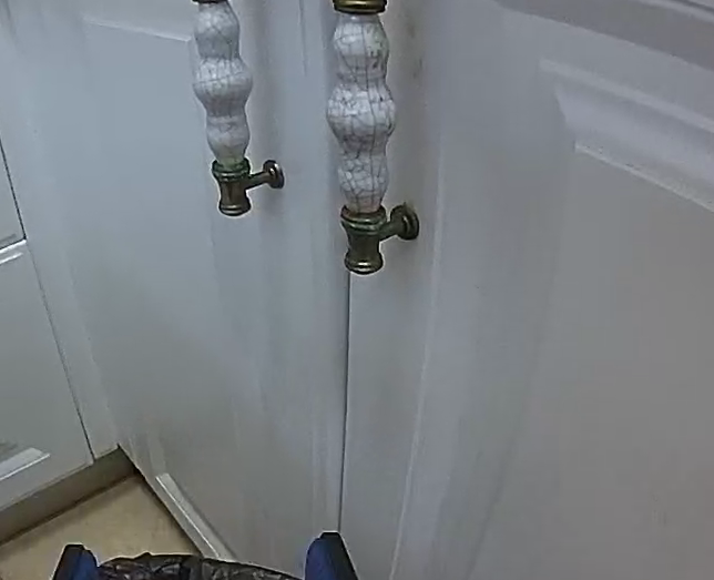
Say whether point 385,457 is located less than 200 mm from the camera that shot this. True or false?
false
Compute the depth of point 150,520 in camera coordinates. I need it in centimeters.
81.3 cm
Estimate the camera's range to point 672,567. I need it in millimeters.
205 mm
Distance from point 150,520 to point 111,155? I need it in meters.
0.545 m
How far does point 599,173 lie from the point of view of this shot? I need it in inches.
7.4 in
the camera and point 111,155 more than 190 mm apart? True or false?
true
